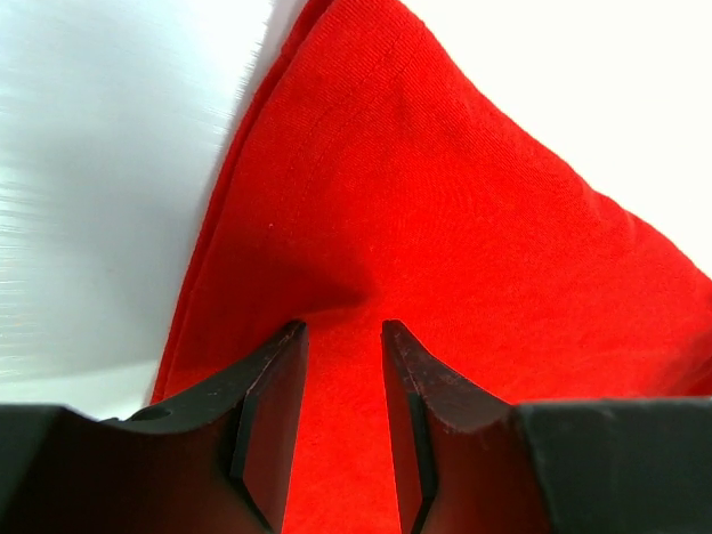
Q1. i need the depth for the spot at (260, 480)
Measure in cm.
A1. Estimated at 8.3 cm.

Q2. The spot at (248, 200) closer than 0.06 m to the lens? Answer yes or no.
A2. No

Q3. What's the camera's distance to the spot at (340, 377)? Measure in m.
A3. About 0.167 m from the camera.

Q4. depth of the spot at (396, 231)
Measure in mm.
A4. That's 143 mm.

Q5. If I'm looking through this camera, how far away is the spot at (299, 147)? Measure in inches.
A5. Approximately 4.7 in.

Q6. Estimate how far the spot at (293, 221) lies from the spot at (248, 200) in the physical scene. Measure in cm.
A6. Somewhere around 1.4 cm.

